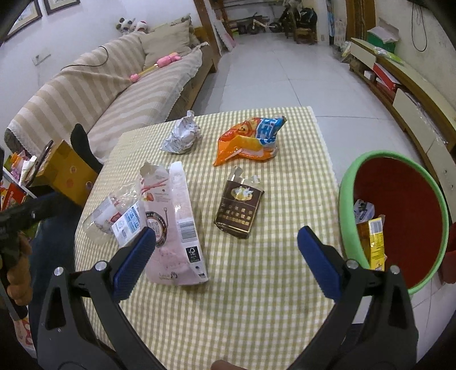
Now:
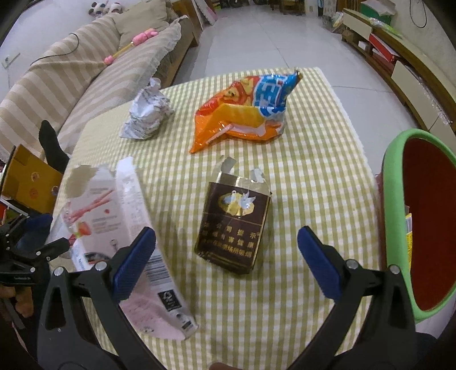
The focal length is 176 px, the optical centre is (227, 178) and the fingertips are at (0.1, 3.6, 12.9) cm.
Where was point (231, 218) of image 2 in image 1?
[238, 201]
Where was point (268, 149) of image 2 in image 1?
[265, 166]
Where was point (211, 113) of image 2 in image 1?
[229, 140]
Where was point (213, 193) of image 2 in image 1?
[228, 187]
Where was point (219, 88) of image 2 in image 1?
[235, 121]
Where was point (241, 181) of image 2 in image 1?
[245, 181]
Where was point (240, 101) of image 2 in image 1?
[248, 134]
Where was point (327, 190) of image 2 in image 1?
[301, 192]
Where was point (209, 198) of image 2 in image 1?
[225, 191]
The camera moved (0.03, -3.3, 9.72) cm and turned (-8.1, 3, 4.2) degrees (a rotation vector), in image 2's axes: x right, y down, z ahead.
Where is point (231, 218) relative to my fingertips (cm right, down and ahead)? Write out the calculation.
Match in image 1: (238, 201)
Lens distortion: small
With the camera's turn undone = (238, 201) rotated by (8.1, -3, -4.2) degrees = (229, 175)
Parallax in y = 175 - 218 = -43 px
Pixels from centre = 175 - 178 = -3 px
Depth = (focal length * move down - pixels from centre * move ahead) / parallax = (176 * (-3.3) - (-3) * 9.72) / (-43) = (-580.8 - (-29.16)) / (-43) = -551.64 / (-43) = 12.8 cm
Right of the camera = (x - centre x) * depth / focal length = (231 - 227) * 12.8 / 176 = 0.3 cm
Down from the camera = (y - centre y) * depth / focal length = (218 - 178) * 12.8 / 176 = 2.9 cm
Offset = (right, down, depth) - fingertips = (0.3, 2.9, 12.8) - (0.1, 3.6, 12.9) = (0.2, -0.7, -0.1) cm
Between the fingers? yes
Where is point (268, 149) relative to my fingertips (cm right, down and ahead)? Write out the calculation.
Match in image 1: (265, 166)
Lens distortion: small
With the camera's turn undone = (265, 166) rotated by (8.1, -3, -4.2) degrees = (254, 138)
Parallax in x = 254 - 268 = -14 px
Pixels from centre = 254 - 227 = 27 px
Depth = (focal length * move right - pixels from centre * move ahead) / parallax = (176 * 0.03 - 27 * 9.72) / (-14) = (5.28 - 262.44) / (-14) = -257.16 / (-14) = 18.4 cm
Right of the camera ≈ 4.4 cm
Down from the camera ≈ -3.2 cm
Offset = (right, down, depth) - fingertips = (4.4, -3.2, 18.4) - (0.1, 3.6, 12.9) = (4.3, -6.8, 5.5) cm
Between the fingers? no
